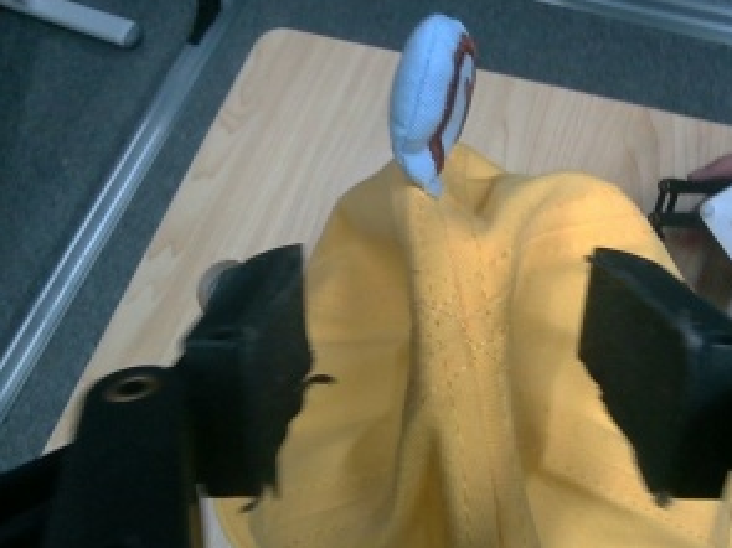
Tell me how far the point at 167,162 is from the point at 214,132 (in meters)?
0.862

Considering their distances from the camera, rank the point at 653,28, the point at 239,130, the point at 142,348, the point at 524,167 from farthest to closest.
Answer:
the point at 653,28 → the point at 239,130 → the point at 142,348 → the point at 524,167

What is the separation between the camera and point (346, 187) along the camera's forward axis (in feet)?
1.480

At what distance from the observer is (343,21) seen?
131.6 centimetres

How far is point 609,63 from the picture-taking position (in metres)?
1.112

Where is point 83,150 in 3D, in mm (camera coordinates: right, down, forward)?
(-687, -303, 1346)

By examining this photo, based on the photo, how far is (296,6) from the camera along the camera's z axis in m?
1.365

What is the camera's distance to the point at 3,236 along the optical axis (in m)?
1.317

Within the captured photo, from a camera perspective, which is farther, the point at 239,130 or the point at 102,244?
the point at 102,244

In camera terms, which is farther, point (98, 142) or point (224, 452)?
point (98, 142)

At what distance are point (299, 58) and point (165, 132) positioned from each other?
3.011ft

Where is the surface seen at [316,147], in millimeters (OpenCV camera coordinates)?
(-42, -109, 468)

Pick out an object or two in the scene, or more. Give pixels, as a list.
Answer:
- pale blue ear [435,100]
- yellow hat [467,395]

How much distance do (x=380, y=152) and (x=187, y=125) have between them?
0.985m

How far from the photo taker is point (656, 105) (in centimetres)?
105.3

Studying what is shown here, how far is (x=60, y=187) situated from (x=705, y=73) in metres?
1.462

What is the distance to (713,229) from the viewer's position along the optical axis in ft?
0.862

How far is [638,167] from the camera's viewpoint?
1.297 feet
